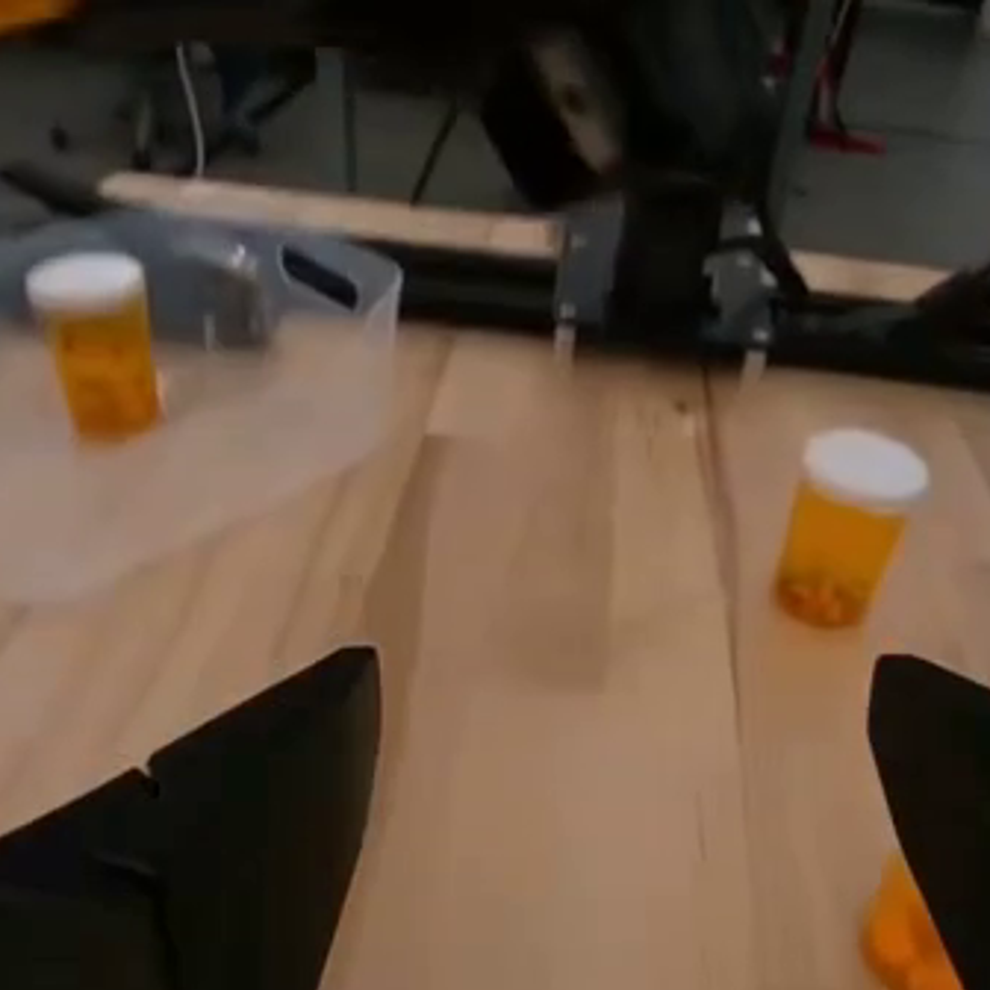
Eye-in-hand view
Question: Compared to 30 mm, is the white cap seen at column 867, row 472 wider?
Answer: Yep.

